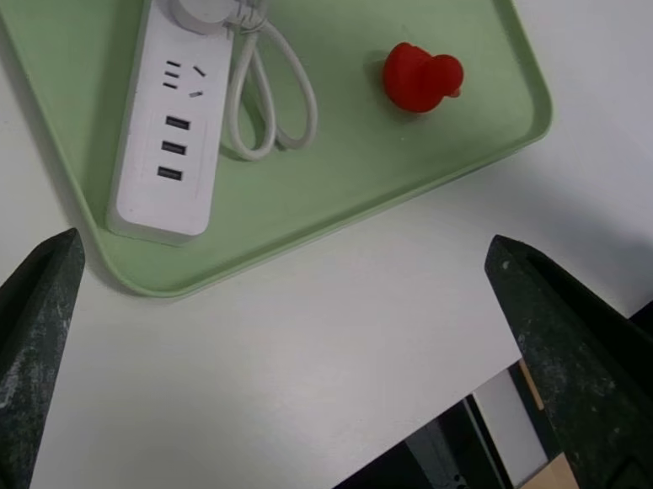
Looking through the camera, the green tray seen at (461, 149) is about 0.42 m away.
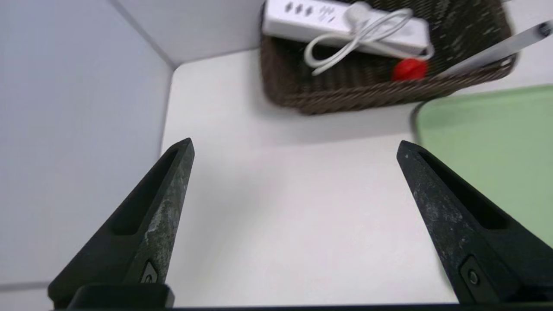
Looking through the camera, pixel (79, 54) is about 0.36 m away.
